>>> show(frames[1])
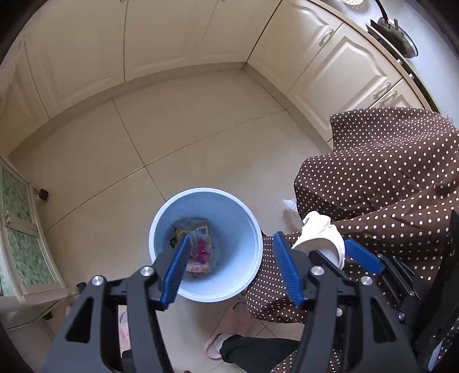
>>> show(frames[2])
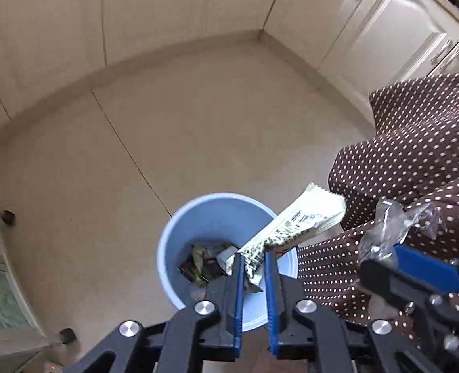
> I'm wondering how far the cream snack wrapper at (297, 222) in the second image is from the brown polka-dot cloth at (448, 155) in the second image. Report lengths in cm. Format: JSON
{"result_cm": 21.5}
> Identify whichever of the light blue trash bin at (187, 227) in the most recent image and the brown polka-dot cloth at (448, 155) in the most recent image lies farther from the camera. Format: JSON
{"result": "light blue trash bin"}
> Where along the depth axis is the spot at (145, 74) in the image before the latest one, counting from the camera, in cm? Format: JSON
{"result_cm": 68.2}
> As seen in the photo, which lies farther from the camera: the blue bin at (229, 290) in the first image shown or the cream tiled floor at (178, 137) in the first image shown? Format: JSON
{"result": "cream tiled floor"}
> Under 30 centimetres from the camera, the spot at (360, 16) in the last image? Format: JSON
{"result": false}
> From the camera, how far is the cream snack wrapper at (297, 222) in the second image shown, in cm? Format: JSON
{"result_cm": 15.5}
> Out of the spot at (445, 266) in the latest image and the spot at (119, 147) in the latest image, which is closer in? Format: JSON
{"result": "spot at (445, 266) in the latest image"}
